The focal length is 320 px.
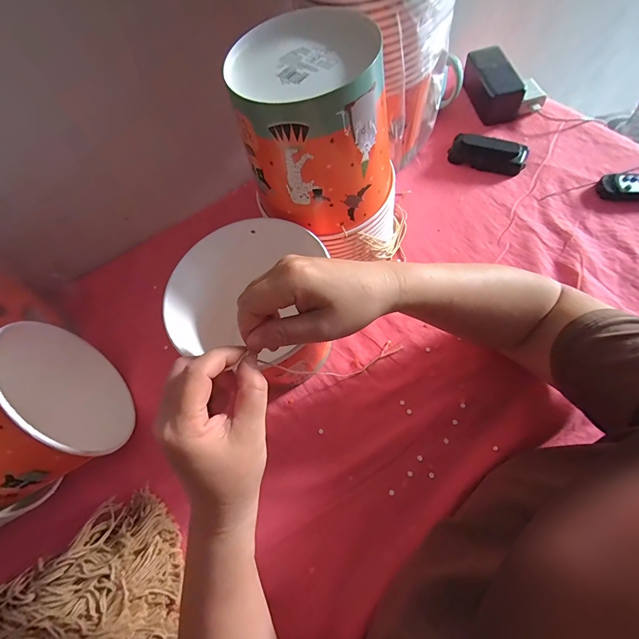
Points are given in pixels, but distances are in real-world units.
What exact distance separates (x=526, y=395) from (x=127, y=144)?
0.596 meters

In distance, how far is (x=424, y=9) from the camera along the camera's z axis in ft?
1.049

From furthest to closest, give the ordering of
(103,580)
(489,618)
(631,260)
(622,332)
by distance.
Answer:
1. (631,260)
2. (103,580)
3. (622,332)
4. (489,618)

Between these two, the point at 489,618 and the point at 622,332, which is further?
the point at 622,332

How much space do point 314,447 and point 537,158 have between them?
1.732ft

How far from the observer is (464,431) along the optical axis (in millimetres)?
344

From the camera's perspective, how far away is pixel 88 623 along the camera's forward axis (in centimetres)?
29.1

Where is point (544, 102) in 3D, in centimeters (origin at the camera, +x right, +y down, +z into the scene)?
(36.3, -35.1, 52.1)

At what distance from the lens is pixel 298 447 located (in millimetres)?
363

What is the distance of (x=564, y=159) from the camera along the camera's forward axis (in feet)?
1.577

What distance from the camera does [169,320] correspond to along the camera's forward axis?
0.300 meters

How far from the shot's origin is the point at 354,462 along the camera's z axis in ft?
1.139

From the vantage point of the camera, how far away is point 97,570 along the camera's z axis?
0.312 meters

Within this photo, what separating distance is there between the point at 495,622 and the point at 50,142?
0.661 m

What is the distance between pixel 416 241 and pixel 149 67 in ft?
1.384

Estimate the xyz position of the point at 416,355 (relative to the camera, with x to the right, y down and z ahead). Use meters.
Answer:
(0.117, 0.044, 0.389)

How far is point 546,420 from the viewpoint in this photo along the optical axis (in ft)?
1.077

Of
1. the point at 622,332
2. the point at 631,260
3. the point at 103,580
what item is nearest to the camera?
the point at 622,332

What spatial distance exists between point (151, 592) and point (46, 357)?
277 mm

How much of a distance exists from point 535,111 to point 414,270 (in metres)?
0.481

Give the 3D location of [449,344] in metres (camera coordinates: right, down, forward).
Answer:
(0.155, 0.029, 0.383)

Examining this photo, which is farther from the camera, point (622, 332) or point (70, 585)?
point (70, 585)

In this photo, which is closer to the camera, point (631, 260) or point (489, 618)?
point (489, 618)
